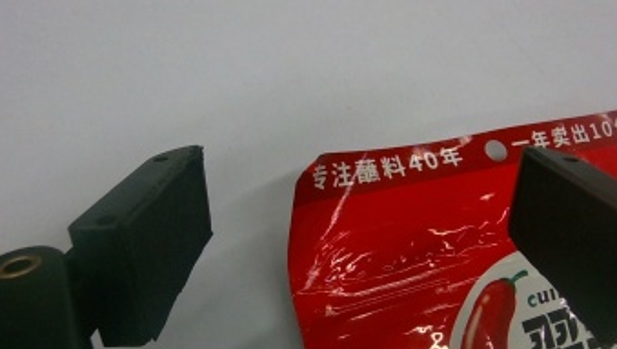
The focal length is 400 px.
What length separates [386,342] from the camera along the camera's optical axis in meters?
0.10

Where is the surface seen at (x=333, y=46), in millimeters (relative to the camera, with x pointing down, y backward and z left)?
(-52, -163, -11)

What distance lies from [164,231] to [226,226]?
0.04 meters

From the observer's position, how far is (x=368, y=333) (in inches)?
4.12

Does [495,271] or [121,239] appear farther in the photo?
[495,271]

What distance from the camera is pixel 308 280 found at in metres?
0.11

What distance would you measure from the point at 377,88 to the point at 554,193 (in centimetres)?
8.6

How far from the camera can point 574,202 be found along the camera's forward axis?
76 millimetres

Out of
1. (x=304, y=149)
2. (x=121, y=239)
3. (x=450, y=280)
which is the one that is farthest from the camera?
(x=304, y=149)

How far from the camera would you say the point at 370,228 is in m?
0.12

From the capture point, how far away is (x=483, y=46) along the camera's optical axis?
17.2cm

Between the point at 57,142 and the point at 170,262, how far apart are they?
0.07m

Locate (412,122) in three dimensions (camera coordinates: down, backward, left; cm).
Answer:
(-2.0, -14.8, -3.9)

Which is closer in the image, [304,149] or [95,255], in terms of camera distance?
[95,255]

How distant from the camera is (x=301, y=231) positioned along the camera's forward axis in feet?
0.36

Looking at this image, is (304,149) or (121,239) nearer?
(121,239)

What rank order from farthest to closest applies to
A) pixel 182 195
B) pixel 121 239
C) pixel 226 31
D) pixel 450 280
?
pixel 226 31, pixel 450 280, pixel 182 195, pixel 121 239

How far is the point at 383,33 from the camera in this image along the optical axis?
16.9 centimetres

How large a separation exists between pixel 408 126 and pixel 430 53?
0.04 meters

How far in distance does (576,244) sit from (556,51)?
0.448 feet

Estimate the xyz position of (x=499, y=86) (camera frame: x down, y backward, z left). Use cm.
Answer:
(-3.7, -16.2, -8.0)

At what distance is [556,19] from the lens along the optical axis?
187 millimetres

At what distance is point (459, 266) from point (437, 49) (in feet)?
0.32
